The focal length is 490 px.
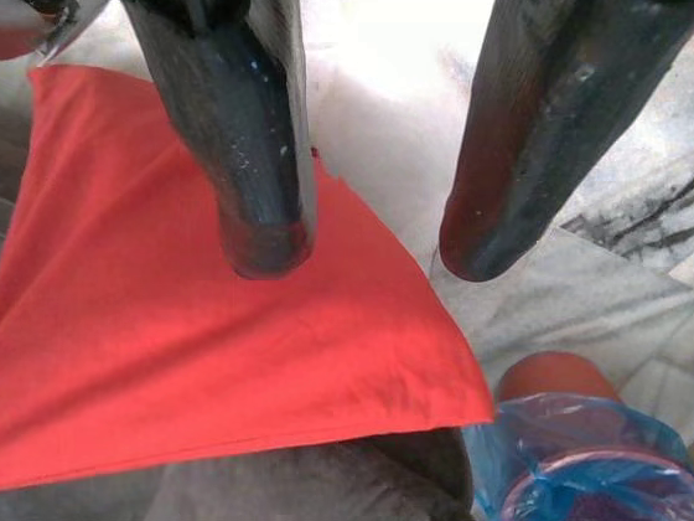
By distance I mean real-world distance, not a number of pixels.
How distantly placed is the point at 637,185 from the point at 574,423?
0.362 meters

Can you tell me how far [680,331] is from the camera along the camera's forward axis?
82.9cm

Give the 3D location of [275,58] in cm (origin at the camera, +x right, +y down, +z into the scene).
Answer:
(-0.8, -2.3, 5.6)

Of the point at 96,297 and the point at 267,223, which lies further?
the point at 96,297

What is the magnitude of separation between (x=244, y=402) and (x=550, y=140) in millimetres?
249

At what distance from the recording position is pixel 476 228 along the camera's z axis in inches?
3.46

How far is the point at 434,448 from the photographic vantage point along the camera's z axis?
0.428 metres

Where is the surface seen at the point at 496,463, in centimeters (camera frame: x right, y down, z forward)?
(21.8, 29.7, 71.1)

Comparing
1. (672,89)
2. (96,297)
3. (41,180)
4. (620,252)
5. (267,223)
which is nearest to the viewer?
(267,223)

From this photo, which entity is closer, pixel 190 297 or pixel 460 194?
pixel 460 194

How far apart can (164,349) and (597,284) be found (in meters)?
0.745

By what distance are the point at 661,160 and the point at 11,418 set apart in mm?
811

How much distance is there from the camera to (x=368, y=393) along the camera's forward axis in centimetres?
31.4

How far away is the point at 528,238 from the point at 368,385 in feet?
0.807

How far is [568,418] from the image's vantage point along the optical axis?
67.1 centimetres

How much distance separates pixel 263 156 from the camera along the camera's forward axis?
0.063 metres

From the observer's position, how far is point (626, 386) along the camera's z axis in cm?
88.8

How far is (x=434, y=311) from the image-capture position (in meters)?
0.369

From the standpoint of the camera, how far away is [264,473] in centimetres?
33.6

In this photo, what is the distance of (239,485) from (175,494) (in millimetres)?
82

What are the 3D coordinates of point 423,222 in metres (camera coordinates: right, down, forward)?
(0.121, -0.060, 0.784)

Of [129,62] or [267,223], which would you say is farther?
[129,62]

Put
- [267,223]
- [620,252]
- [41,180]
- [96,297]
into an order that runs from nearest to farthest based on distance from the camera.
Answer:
[267,223]
[96,297]
[41,180]
[620,252]
